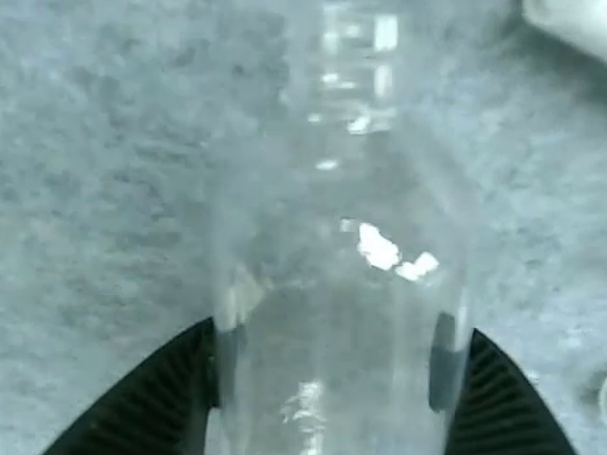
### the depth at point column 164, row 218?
11.5 cm

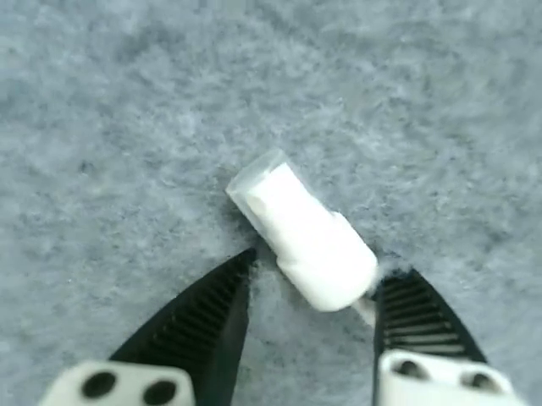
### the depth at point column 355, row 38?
8.3 cm

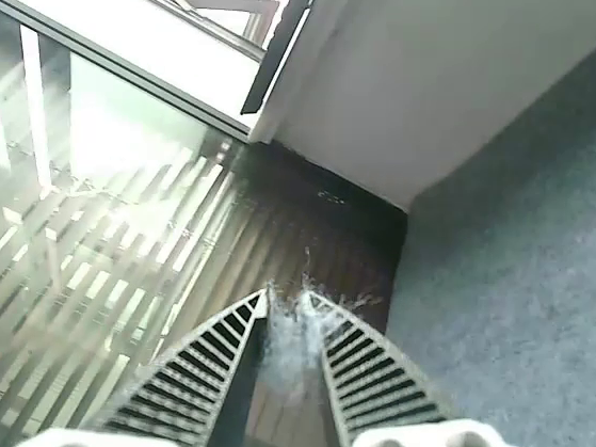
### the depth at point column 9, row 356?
47.0 cm

